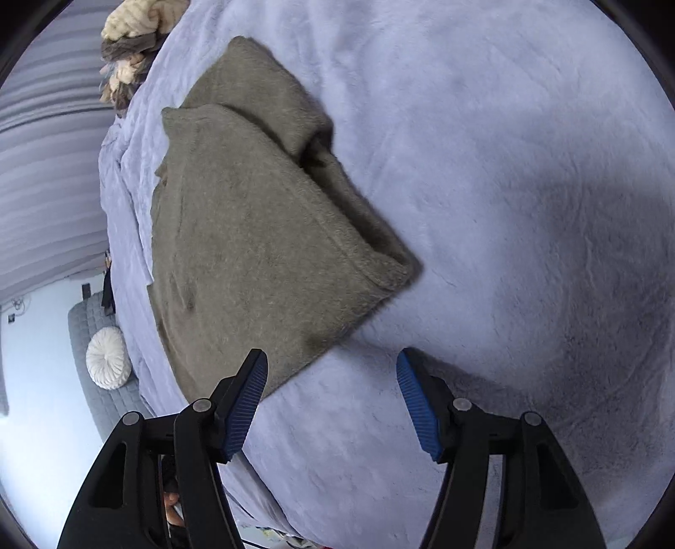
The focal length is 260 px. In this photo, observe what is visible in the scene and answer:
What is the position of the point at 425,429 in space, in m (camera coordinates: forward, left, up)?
(0.074, -0.031, -0.047)

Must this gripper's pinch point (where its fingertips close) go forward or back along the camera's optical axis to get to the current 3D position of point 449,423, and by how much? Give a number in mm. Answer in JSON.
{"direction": "back", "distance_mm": 62}

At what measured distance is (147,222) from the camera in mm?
337

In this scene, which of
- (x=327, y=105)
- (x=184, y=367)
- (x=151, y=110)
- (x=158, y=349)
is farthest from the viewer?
(x=158, y=349)

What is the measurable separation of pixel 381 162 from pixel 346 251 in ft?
0.14

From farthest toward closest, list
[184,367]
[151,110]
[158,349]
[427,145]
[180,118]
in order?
1. [158,349]
2. [184,367]
3. [151,110]
4. [180,118]
5. [427,145]

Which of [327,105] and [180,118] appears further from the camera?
[180,118]

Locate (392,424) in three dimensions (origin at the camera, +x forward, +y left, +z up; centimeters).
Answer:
(12.6, -3.4, -7.4)

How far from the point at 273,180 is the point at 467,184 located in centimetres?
10.5

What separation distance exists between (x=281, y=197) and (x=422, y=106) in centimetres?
8.9

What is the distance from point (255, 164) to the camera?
145mm

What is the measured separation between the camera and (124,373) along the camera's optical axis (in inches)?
41.72

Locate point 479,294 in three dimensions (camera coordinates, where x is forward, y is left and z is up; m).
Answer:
(0.085, -0.055, -0.002)

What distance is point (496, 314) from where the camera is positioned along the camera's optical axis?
8.1 centimetres

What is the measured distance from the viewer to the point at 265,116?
0.13 metres

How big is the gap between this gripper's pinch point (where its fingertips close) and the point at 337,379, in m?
0.02

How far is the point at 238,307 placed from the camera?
0.20 meters

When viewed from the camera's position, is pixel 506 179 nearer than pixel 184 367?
Yes

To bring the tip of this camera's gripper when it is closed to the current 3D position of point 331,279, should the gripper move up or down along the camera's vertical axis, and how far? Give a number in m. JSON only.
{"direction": "up", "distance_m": 0.041}

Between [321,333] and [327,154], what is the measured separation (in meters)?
0.10

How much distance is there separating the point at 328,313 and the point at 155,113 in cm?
34.9

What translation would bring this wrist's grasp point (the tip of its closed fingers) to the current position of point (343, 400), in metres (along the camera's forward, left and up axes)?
(0.017, -0.006, -0.030)

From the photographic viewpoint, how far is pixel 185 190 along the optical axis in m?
0.21

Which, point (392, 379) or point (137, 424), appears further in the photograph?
point (392, 379)

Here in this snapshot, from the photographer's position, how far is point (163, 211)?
0.862 ft

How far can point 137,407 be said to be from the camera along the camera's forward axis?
3.514ft

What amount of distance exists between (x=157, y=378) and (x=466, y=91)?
2.910 feet
